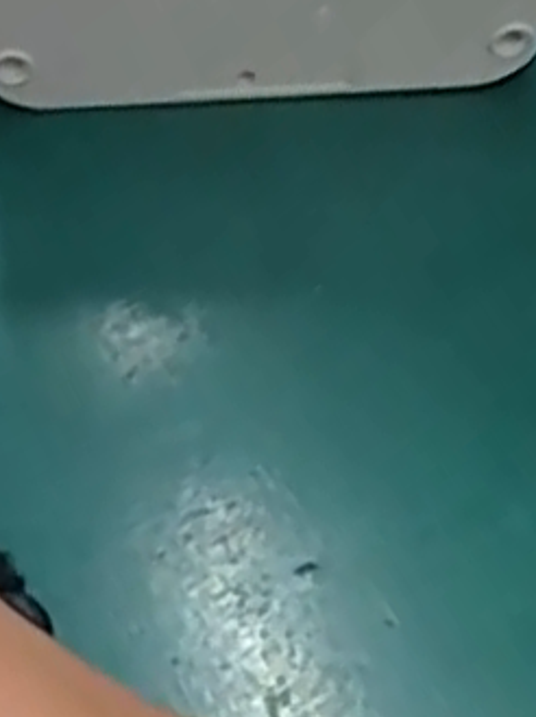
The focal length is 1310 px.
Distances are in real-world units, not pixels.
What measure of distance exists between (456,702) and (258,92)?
0.143 meters

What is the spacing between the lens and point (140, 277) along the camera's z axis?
0.308 m

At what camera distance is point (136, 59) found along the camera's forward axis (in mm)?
293

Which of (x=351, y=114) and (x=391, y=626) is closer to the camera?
(x=391, y=626)

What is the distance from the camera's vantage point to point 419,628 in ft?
0.826

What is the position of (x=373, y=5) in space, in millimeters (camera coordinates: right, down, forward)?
(23, -76, 283)

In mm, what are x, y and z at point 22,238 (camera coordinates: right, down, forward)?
(-59, -29, 312)

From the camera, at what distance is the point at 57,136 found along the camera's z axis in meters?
0.306

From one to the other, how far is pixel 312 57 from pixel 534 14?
0.049 m

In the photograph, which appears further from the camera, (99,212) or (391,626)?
(99,212)

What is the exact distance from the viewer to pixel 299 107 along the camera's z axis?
30.6 centimetres

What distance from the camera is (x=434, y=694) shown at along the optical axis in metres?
0.248

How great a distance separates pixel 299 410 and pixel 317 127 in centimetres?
7.1

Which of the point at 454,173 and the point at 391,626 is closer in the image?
the point at 391,626

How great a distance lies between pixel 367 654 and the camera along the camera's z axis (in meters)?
0.249

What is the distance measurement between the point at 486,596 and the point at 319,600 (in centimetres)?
3.2

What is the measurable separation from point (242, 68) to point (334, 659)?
134 mm

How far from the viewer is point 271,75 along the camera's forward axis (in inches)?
11.85

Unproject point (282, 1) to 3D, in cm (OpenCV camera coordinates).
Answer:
(0.3, -7.7, 28.1)

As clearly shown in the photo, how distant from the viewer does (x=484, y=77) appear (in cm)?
30.6
